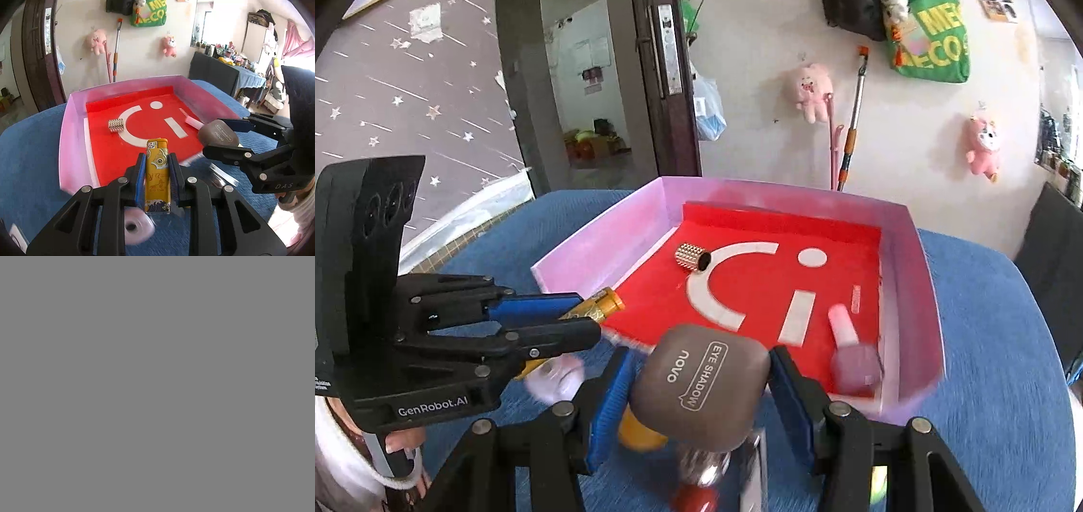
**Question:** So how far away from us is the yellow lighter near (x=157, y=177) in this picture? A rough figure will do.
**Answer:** 4 inches.

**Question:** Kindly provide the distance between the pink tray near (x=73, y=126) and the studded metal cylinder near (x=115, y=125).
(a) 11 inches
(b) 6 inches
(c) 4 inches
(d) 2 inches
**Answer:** c

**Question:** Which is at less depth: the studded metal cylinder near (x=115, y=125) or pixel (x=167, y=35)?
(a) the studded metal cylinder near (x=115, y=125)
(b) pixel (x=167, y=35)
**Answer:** a

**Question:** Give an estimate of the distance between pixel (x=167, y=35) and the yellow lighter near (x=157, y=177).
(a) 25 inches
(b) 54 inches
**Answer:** b

